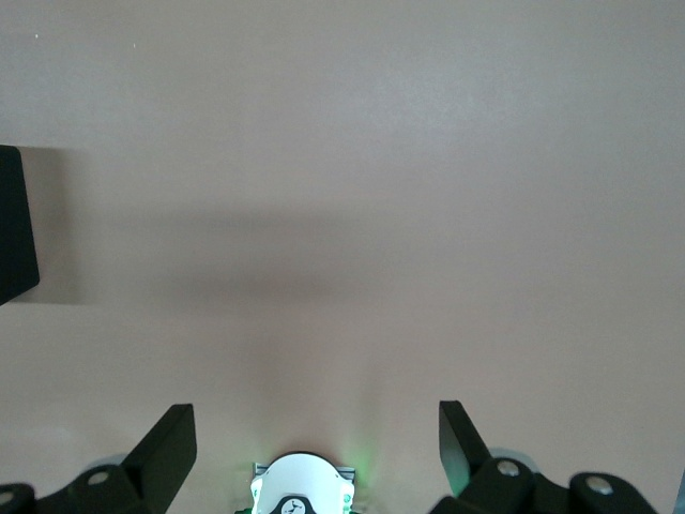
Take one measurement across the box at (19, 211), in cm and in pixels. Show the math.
Real size ≈ 21.7 cm
Edge pixels: (19, 151), (19, 295)
Apparent size = 295 − 151 = 144 px
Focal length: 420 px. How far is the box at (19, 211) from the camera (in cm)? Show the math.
Distance from the camera = focal length × real size / apparent size = 420 × 21.7 / 144 = 63.3 cm
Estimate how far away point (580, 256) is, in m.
0.635
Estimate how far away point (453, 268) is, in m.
0.647
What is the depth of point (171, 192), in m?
0.632
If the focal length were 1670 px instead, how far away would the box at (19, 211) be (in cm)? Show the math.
Distance from the camera = focal length × real size / apparent size = 1670 × 21.7 / 144 = 251.7 cm
